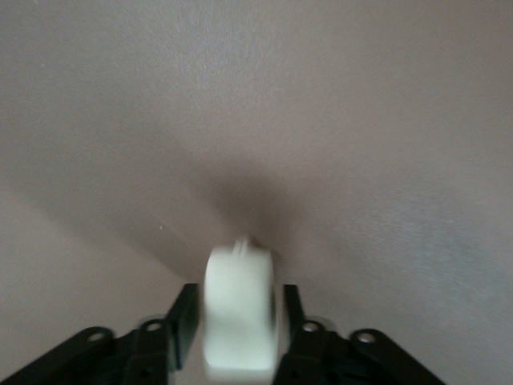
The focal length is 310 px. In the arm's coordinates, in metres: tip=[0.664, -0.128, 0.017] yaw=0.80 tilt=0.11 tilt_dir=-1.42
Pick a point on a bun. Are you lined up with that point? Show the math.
Bun: pixel (238, 289)
Going straight down, the gripper lands at: (239, 313)
Error right in the picture ≈ 0.002 m
Error up in the picture ≈ 0.023 m
Picture right, in the arm's axes = (cos(yaw), sin(yaw)) = (cos(0.80), sin(0.80)) = (0.697, 0.717)
Picture up, in the arm's axes = (-sin(yaw), cos(yaw)) = (-0.717, 0.697)
Move = error right × picture right + error up × picture up = 0.002 × (0.697, 0.717) + 0.023 × (-0.717, 0.697) = (-0.015, 0.017) m
Target = tip + move = (0.664, -0.128) + (-0.015, 0.017) = (0.649, -0.111) m
Length of the move = √((-0.015)² + 0.017²) = 0.023 m
Lined up (within 0.02 m)? 0.023 ≥ 0.02, so no
